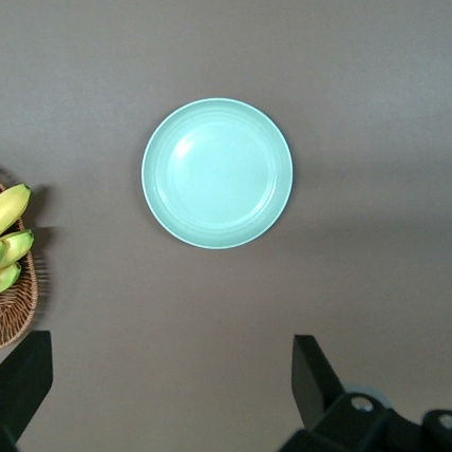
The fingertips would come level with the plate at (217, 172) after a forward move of 0.400 meters.
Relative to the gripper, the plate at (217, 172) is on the right.
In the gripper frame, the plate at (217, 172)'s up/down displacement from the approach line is 0.069 meters up.
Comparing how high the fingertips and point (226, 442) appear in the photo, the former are higher.
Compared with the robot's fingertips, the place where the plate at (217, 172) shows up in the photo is higher.
